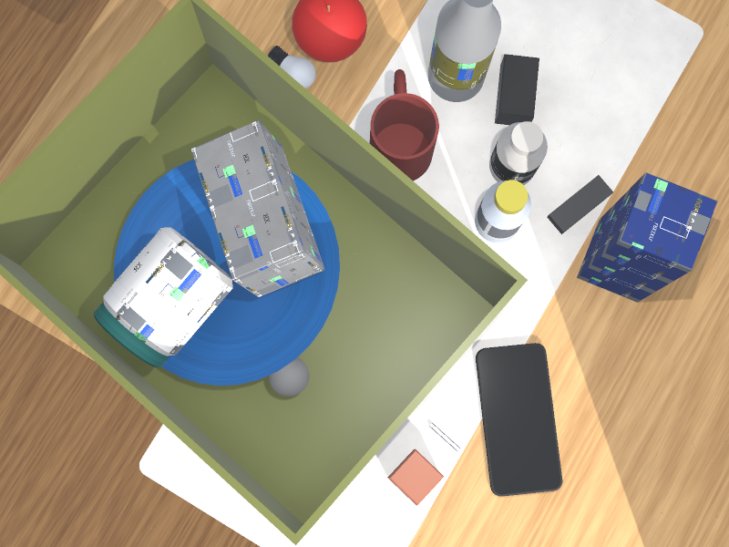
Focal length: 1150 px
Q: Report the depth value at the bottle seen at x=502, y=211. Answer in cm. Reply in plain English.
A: Close to 108.0 cm.
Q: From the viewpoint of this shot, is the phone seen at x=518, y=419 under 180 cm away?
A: Yes
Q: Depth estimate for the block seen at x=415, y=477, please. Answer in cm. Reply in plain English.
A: Somewhere near 110.1 cm.
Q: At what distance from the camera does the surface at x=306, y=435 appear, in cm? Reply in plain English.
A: Maybe 114.1 cm.
